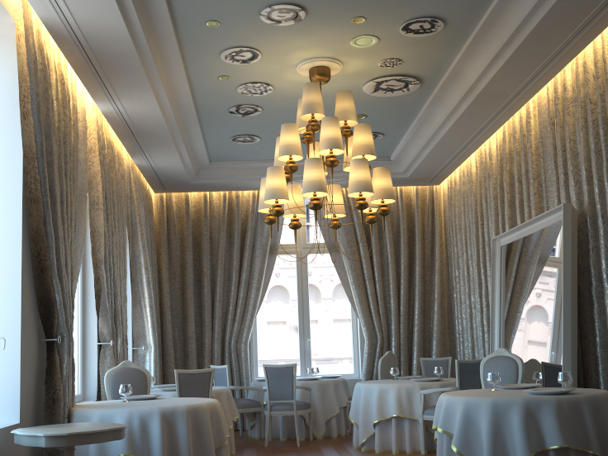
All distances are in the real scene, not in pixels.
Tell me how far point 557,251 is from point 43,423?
529 cm

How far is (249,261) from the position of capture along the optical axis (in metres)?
12.4

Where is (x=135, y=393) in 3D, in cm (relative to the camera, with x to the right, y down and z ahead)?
(-184, 180, 785)

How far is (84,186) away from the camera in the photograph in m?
7.73

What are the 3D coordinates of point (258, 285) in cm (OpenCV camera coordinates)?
(-78, 97, 1231)

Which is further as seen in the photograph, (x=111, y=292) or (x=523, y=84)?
(x=111, y=292)

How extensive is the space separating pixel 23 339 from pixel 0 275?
0.56 metres

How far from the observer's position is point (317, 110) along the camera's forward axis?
7.57 meters

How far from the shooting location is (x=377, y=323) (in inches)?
485

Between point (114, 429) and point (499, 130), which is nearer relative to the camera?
point (114, 429)

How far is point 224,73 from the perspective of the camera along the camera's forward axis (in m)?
8.11

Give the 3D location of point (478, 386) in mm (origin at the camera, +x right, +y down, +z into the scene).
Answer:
(2036, 1847, 8553)

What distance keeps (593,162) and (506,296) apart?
233 centimetres

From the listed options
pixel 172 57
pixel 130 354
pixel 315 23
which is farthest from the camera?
pixel 130 354

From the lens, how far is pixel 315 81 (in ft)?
26.1

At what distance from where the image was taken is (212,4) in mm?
6517

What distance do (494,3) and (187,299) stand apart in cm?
738

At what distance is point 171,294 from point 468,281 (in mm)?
4976

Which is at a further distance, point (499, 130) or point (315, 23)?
point (499, 130)

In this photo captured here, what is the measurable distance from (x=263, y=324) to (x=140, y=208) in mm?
8915

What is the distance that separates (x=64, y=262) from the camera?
6.53 metres

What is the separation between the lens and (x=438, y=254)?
12667 millimetres

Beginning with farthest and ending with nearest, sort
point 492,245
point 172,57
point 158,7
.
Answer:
1. point 492,245
2. point 172,57
3. point 158,7
